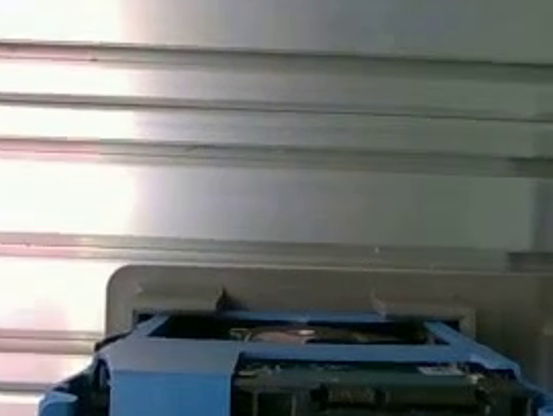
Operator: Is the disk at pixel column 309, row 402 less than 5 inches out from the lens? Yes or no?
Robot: no
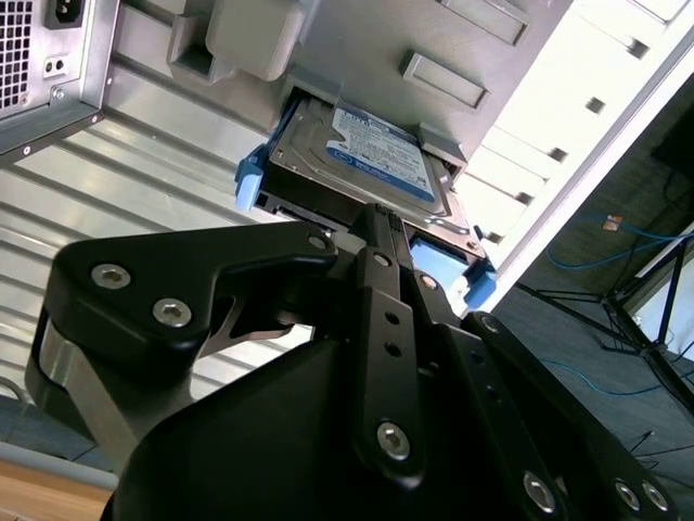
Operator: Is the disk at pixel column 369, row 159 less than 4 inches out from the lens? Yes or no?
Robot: no
